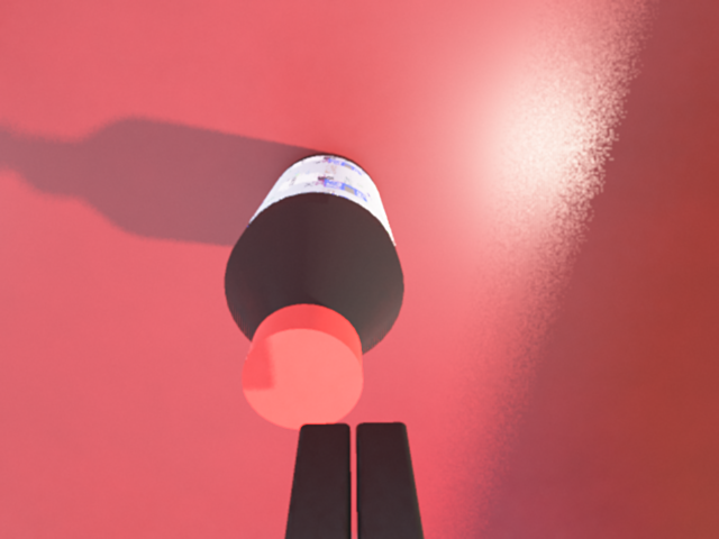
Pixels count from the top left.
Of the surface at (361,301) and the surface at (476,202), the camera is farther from the surface at (476,202).
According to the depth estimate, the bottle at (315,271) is 13.3 cm from the camera.
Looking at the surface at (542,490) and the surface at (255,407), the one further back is the surface at (542,490).
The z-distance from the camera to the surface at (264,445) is 34.5 cm.
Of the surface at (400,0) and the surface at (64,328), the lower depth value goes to the surface at (400,0).
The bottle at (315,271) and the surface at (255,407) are 4.1 cm apart.
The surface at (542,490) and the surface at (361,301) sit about 32.8 cm from each other.
